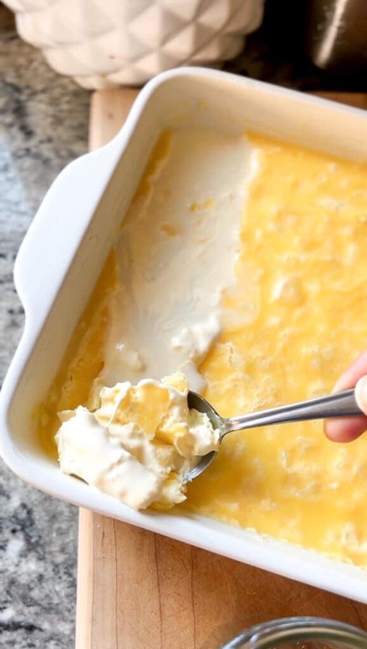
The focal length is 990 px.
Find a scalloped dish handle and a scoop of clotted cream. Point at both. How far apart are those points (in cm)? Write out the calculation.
Scalloped dish handle: pixel (61, 227), depth ~ 53.5 cm
Scoop of clotted cream: pixel (137, 441), depth ~ 49.3 cm
Gap in the image plane ~ 11.9 cm
Depth gap = 53.5 - 49.3 = 4.2 cm
Straight-line distance = sqrt(gap in the image plane**2 + depth gap**2) = sqrt(11.9**2 + 4.2**2) = 12.6 cm
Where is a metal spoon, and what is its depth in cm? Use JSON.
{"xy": [270, 417], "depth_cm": 50.6}
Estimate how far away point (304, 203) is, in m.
0.602
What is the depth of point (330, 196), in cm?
60.6
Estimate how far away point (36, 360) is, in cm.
51.1
